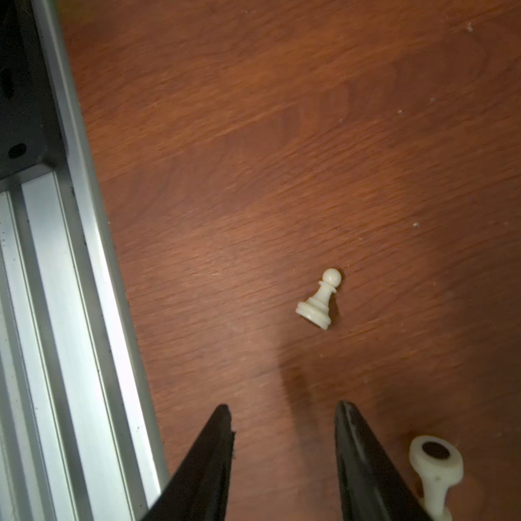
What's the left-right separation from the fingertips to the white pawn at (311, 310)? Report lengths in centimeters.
0.9 cm to the right
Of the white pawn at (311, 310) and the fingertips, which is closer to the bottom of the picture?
the fingertips
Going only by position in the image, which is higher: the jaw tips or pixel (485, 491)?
the jaw tips
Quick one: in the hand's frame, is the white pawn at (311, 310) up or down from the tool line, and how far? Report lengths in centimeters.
1.2 cm up
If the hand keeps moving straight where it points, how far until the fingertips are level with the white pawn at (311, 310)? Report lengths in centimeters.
approximately 4.2 cm
